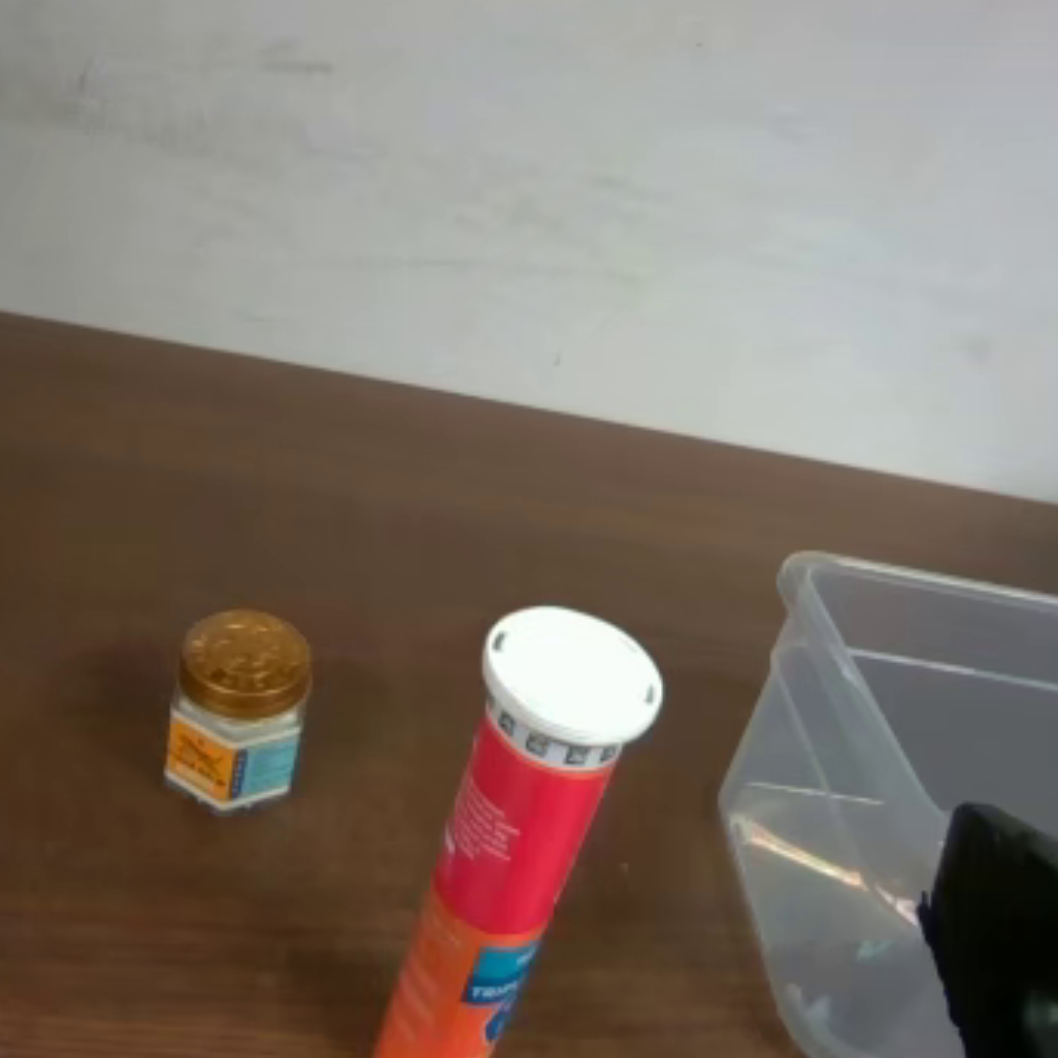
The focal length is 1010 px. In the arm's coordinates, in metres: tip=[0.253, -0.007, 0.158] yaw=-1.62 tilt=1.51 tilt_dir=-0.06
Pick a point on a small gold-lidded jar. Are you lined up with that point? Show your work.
Small gold-lidded jar: pixel (245, 651)
Going straight down, the gripper lands: below the picture
Error right in the picture ≈ -0.037 m
Error up in the picture ≈ 0.174 m
Picture right, in the arm's axes = (cos(yaw), sin(yaw)) = (cos(-1.62), sin(-1.62)) = (-0.049, -0.999)
Picture up, in the arm's axes = (-sin(yaw), cos(yaw)) = (0.999, -0.049)
Move = error right × picture right + error up × picture up = -0.037 × (-0.049, -0.999) + 0.174 × (0.999, -0.049) = (0.176, 0.028) m
New position = tip + move = (0.253, -0.007) + (0.176, 0.028) = (0.429, 0.021) m
Distance to move = √(0.176² + 0.028²) = 0.178 m
Lined up (within 0.02 m)? 0.178 ≥ 0.02, so no
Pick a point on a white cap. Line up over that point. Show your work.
White cap: pixel (567, 672)
Going straight down, the gripper lands: below the picture
Error right in the picture ≈ 0.029 m
Error up in the picture ≈ 0.078 m
Picture right, in the arm's axes = (cos(yaw), sin(yaw)) = (cos(-1.62), sin(-1.62)) = (-0.049, -0.999)
Picture up, in the arm's axes = (-sin(yaw), cos(yaw)) = (0.999, -0.049)
Move = error right × picture right + error up × picture up = 0.029 × (-0.049, -0.999) + 0.078 × (0.999, -0.049) = (0.077, -0.033) m
New position = tip + move = (0.253, -0.007) + (0.077, -0.033) = (0.330, -0.040) m
Distance to move = √(0.077² + (-0.033)²) = 0.084 m
Lined up already (within 0.02 m)? 0.084 ≥ 0.02, so no
